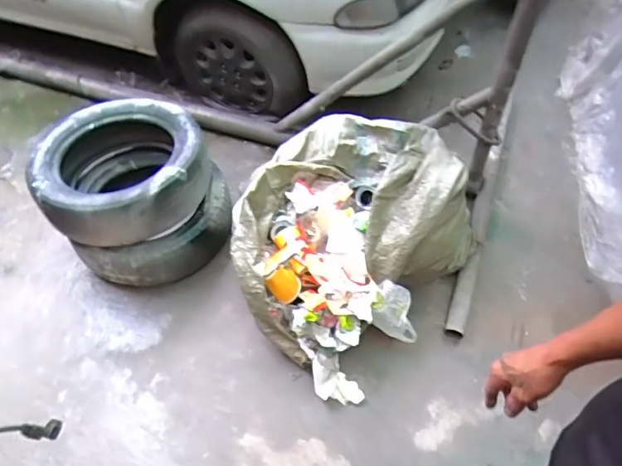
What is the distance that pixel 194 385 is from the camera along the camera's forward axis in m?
1.371

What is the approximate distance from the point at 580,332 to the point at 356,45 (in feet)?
4.616

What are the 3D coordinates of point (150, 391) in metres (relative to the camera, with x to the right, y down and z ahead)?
(-0.470, 0.466, 1.367)

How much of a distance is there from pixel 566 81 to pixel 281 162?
1586mm

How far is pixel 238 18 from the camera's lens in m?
1.683

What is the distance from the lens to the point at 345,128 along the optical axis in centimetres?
148.8

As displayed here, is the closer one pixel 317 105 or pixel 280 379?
pixel 280 379

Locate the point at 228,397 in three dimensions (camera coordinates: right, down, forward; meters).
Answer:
(-0.235, 0.469, 1.330)

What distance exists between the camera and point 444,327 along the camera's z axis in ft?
4.686

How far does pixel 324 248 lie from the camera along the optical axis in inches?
55.81

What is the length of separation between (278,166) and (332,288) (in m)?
0.418

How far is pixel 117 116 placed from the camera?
163.0 centimetres

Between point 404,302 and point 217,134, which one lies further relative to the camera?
point 217,134

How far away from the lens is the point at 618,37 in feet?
6.594

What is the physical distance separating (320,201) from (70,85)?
1528 millimetres

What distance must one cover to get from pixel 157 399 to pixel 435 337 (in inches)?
33.16

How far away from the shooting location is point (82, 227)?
140.5 centimetres

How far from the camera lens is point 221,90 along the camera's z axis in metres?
2.046

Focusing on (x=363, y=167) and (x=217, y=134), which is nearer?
(x=363, y=167)

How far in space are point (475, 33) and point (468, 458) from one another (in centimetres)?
205.2

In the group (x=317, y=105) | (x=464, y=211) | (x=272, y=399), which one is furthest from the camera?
(x=317, y=105)

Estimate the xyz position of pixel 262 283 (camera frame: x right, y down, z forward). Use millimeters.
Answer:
(-134, 141, 1290)

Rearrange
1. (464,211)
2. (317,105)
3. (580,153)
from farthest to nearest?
(580,153)
(317,105)
(464,211)
